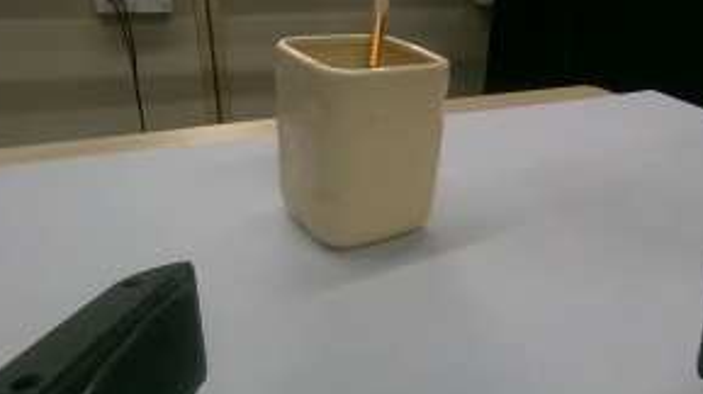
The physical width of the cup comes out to 95 millimetres.
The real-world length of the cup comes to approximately 136 millimetres.
